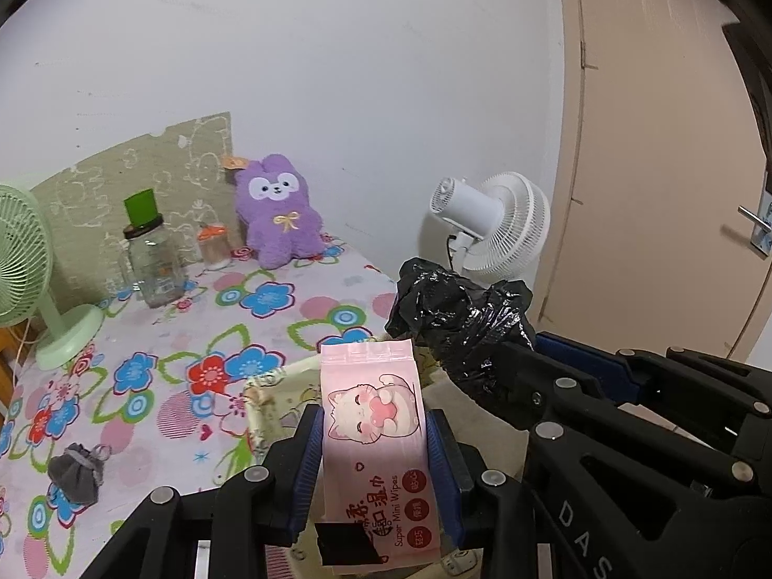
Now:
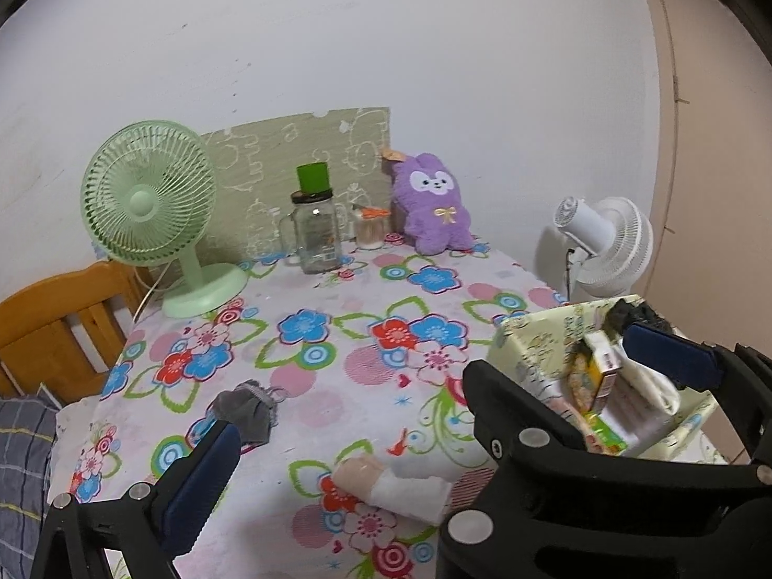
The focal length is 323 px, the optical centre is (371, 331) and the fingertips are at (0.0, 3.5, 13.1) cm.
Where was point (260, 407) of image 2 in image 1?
[82, 470]
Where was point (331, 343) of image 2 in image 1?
[151, 391]
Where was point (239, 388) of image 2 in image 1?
[64, 453]
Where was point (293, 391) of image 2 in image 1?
[115, 448]
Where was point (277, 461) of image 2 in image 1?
[103, 520]
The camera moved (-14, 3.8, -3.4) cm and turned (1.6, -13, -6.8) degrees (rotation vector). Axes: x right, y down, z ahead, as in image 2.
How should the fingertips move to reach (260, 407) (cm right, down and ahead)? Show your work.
Match in image 1: (82, 470)
Lens distortion: too large to triangulate
Estimated depth ≈ 28.2 cm
Right of the camera ≈ -10.3 cm
Down from the camera ≈ 7.0 cm
From the fingertips = (right, down, depth) - fingertips = (-10.3, 7.0, 28.2) - (0.0, 3.5, 13.1) = (-10.3, 3.5, 15.1) cm
Is that point where the fingertips would close? no
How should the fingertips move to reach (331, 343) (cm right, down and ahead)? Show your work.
Match in image 1: (151, 391)
Lens distortion: too large to triangulate
Estimated depth ≈ 39.3 cm
Right of the camera = (x - centre x) * depth / focal length = (331 - 371) * 39.3 / 323 = -4.9 cm
Down from the camera = (y - centre y) * depth / focal length = (343 - 331) * 39.3 / 323 = 1.5 cm
From the fingertips = (right, down, depth) - fingertips = (-4.9, 1.5, 39.3) - (0.0, 3.5, 13.1) = (-4.9, -2.0, 26.2) cm
Is that point where the fingertips would close? no
